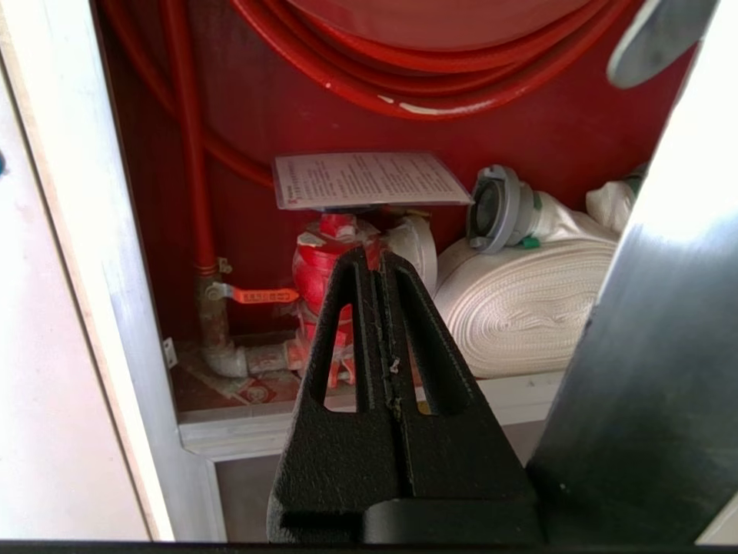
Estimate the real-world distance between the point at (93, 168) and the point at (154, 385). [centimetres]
25.4 cm.
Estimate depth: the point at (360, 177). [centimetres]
54.3 cm.
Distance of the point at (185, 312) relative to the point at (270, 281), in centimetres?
12.5 cm.
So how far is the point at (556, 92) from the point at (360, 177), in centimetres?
28.3 cm.
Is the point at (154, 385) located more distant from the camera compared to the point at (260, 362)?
No.
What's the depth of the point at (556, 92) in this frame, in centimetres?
63.3 cm.
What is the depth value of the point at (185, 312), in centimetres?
67.6 cm.
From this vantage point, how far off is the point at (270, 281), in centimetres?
69.5 cm.
